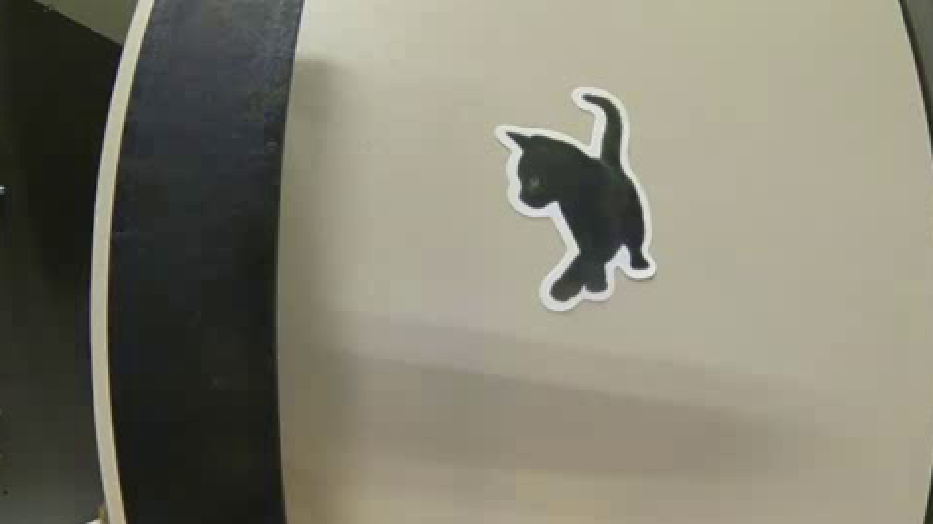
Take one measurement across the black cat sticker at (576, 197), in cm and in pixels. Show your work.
Real size ≈ 2.9 cm
Edges: (517, 213), (638, 182)
Size in pixels = sqrt((638 - 517)^2 + (213 - 182)^2) = 125 px
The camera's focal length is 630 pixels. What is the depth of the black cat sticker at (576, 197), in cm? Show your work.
Depth = focal length * real size / size in pixels = 630 * 2.9 / 125 = 14.6 cm
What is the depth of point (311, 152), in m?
0.14
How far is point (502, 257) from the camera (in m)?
0.14
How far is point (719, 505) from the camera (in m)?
0.15
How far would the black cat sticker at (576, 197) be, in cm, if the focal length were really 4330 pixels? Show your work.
Depth = focal length * real size / size in pixels = 4330 * 2.9 / 125 = 100.5 cm
